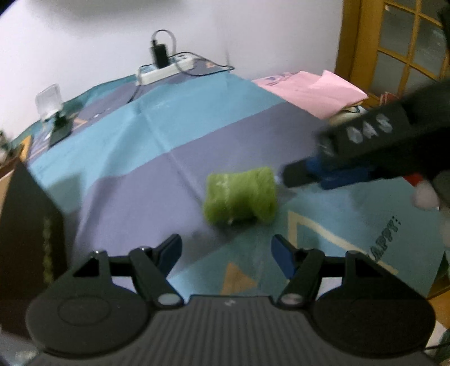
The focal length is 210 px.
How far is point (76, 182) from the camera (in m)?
0.257
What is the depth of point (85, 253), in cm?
17.9
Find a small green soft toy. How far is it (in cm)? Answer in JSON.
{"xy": [236, 196], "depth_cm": 18.8}
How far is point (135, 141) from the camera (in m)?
0.306
